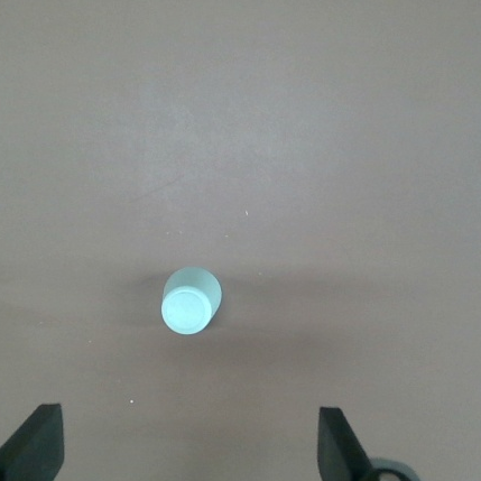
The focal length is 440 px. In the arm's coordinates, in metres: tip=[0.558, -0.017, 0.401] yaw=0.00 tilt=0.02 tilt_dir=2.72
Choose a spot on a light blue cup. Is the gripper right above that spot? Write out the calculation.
Light blue cup: at (192, 290)
Going straight down, the gripper lands at: (218, 271)
Gap right in the image ~ -0.027 m
Gap up in the image ~ -0.009 m
Image right, in the arm's axes = (cos(yaw), sin(yaw)) = (cos(0.00), sin(0.00)) = (1.000, 0.000)
Image up, in the arm's axes = (-sin(yaw), cos(yaw)) = (0.000, 1.000)
Move = gap right * image right + gap up * image up = -0.027 * (1.000, 0.000) + (-0.009) * (0.000, 1.000) = (-0.027, -0.009) m
Goal = tip + move = (0.558, -0.017) + (-0.027, -0.009) = (0.531, -0.026) m
Distance to move = sqrt((-0.027)**2 + (-0.009)**2) = 0.028 m
Lined up (within 0.02 m)? 0.028 >= 0.02, so no
